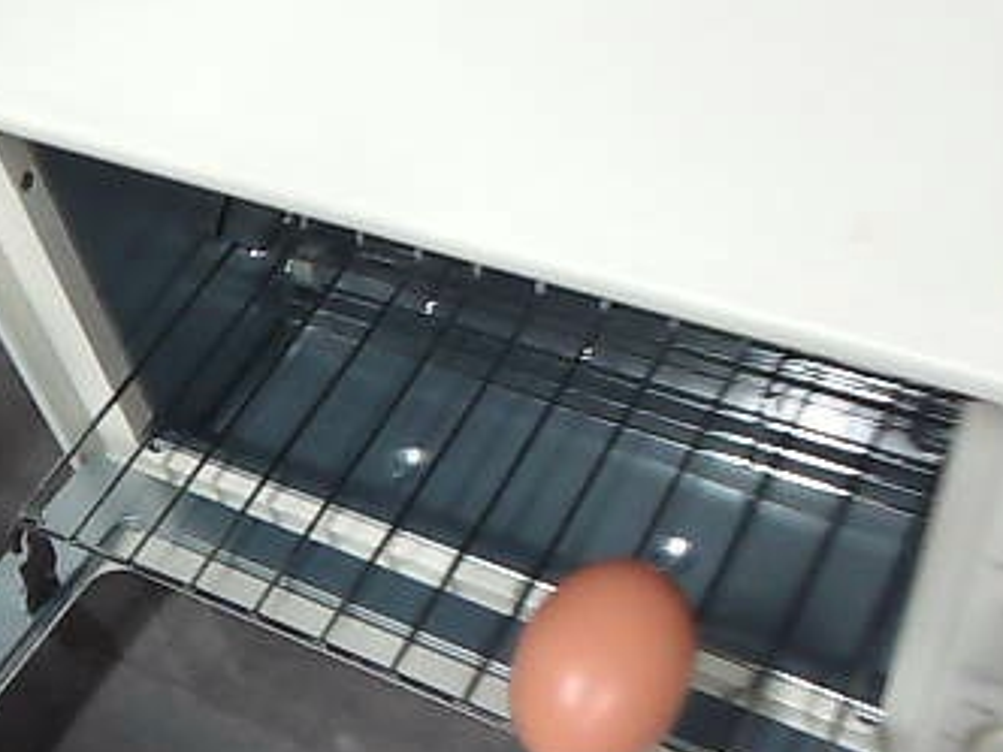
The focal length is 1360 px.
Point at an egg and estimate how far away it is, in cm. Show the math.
Position in the image: (602, 665)
Endpoints: (512, 670), (693, 670)
Size in pixels = 693 − 512 = 181 px
Real size ≈ 4.7 cm
Distance = focal length × real size / size in pixels = 1360 × 4.7 / 181 = 35.3 cm
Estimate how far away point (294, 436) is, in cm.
50.6
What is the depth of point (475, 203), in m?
0.293
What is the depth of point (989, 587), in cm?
28.7
